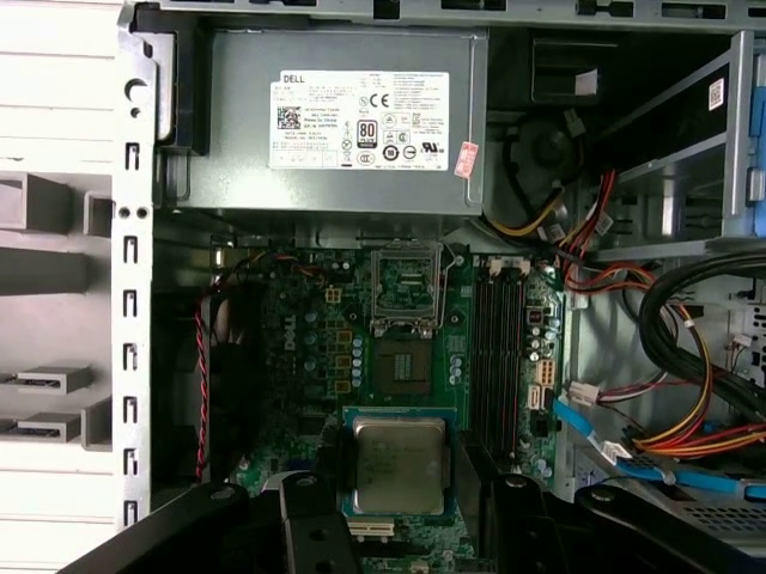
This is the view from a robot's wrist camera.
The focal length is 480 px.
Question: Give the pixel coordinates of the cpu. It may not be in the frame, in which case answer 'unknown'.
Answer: <395, 462>

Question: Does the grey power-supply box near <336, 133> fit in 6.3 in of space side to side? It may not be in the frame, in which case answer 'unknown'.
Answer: yes

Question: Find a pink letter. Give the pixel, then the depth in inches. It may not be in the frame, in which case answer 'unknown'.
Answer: unknown

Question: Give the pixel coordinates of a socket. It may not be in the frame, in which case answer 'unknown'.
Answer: <407, 288>

